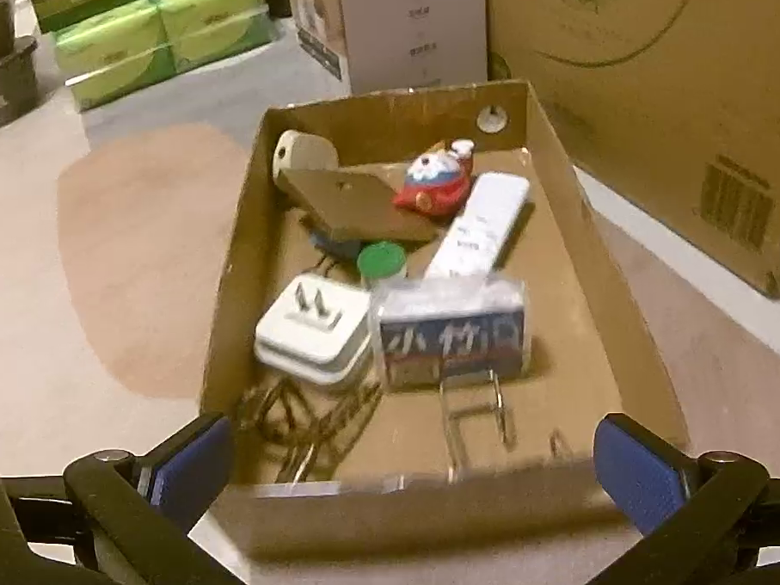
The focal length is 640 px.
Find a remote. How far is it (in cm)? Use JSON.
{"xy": [470, 249], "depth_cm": 41.8}
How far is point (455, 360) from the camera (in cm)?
34.3
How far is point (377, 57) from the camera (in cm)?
49.9
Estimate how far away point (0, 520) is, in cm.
6.3
